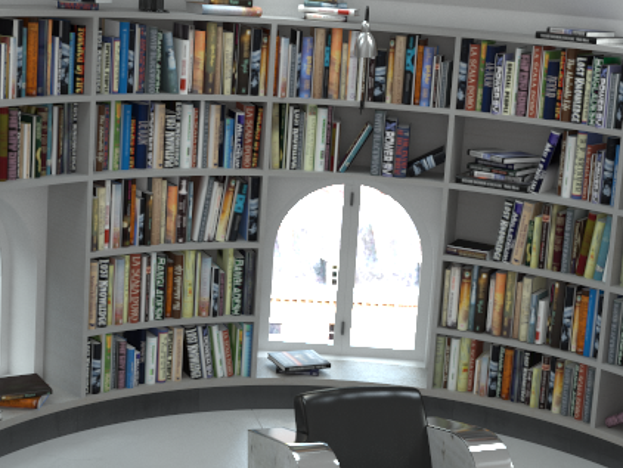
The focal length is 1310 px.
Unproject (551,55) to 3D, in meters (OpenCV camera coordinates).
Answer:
(1.19, -0.89, 6.44)

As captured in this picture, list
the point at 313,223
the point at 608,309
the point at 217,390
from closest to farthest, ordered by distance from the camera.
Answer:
the point at 608,309, the point at 217,390, the point at 313,223

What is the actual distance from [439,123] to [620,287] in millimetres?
1337

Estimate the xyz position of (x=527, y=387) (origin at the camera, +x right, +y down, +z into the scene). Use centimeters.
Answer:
(112, 79, 674)

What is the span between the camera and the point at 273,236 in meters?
7.28

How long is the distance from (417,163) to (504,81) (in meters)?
0.62

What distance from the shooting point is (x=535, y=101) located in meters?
6.46

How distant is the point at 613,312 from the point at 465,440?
1.78 m

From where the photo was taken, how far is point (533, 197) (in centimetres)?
651

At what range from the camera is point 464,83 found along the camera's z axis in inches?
259

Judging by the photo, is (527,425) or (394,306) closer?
(527,425)

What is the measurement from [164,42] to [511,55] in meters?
1.75

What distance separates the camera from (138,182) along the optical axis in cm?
666

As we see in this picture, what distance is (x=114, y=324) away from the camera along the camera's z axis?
21.5 ft

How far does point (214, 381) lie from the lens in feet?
22.5

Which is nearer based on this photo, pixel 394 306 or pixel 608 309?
pixel 608 309

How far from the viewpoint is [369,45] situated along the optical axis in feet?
20.6

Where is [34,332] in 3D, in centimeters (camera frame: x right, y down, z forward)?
(-138, 49, 663)

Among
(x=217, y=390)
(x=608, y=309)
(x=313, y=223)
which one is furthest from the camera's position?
(x=313, y=223)

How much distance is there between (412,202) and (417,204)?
3cm

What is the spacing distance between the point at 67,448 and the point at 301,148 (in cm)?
189

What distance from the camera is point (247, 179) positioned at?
6.79 m

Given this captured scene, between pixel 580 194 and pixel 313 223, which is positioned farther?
pixel 313 223
